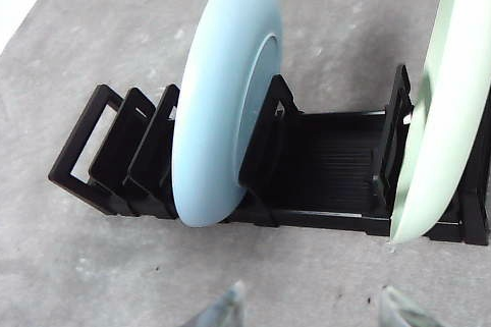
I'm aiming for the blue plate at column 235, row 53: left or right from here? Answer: Left
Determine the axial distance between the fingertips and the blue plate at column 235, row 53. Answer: Approximately 17.9 cm
